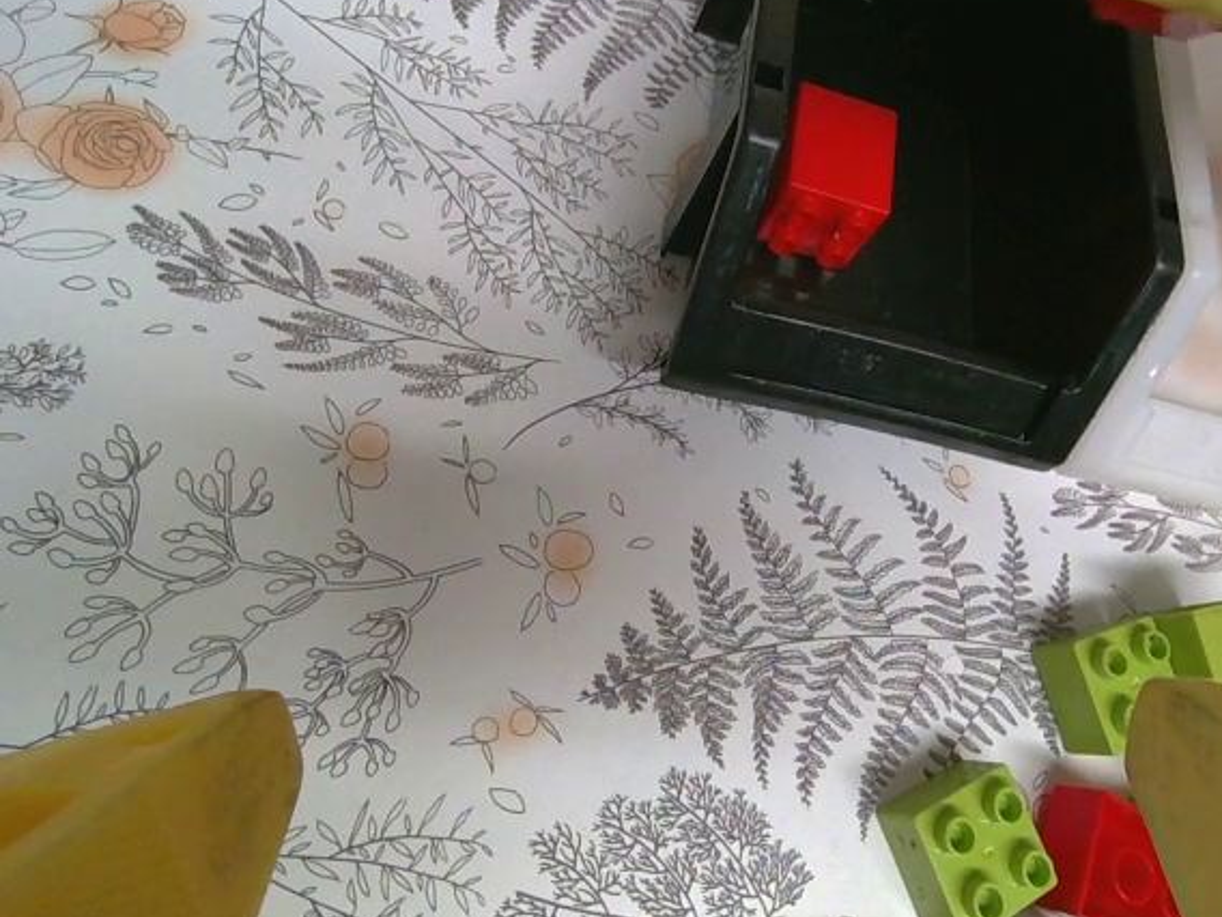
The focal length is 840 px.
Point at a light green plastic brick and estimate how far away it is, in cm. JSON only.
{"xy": [962, 836], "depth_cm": 20.5}
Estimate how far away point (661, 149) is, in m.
0.27
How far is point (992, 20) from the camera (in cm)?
30.1
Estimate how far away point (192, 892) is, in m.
0.08
